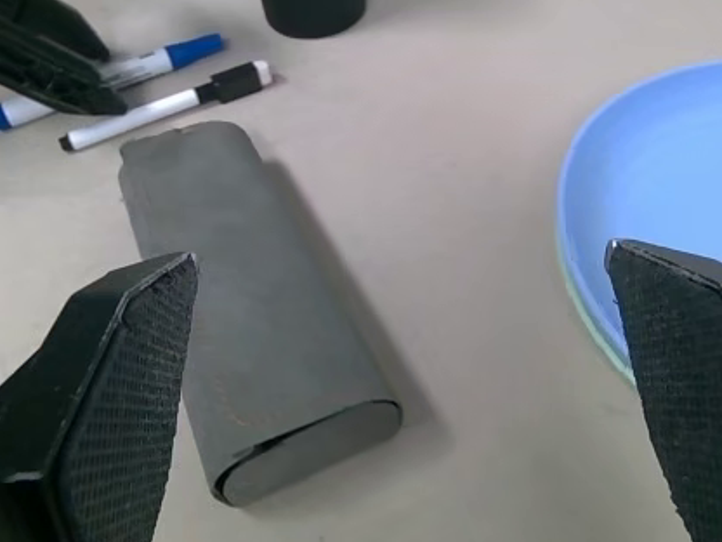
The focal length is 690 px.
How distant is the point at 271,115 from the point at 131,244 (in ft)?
0.33

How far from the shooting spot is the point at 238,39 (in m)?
0.40

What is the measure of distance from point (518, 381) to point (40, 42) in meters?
0.27

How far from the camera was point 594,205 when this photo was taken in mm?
262

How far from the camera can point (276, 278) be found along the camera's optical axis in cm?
24.5

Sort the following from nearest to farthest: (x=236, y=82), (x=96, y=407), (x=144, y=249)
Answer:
(x=96, y=407) < (x=144, y=249) < (x=236, y=82)

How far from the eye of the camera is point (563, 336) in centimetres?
24.5

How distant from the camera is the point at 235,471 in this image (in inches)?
8.05

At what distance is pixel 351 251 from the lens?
0.28 meters

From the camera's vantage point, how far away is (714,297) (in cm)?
7.6

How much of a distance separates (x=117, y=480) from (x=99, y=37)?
0.40 meters

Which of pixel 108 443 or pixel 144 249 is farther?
pixel 144 249

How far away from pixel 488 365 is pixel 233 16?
0.28 meters

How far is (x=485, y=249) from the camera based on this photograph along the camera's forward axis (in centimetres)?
27.5

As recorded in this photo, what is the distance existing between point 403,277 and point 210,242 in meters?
0.07

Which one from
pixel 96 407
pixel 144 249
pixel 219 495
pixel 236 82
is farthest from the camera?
pixel 236 82

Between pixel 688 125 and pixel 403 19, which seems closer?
pixel 688 125

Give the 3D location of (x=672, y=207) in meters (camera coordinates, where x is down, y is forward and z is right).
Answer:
(-0.025, 0.268, 0.121)

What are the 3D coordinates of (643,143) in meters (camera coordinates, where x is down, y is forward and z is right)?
(-0.053, 0.285, 0.117)

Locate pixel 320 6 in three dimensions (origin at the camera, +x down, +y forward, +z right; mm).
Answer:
(-148, 374, -23)

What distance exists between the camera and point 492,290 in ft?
0.86

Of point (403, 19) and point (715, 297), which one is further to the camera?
point (403, 19)

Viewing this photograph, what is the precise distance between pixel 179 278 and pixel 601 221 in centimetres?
20.1
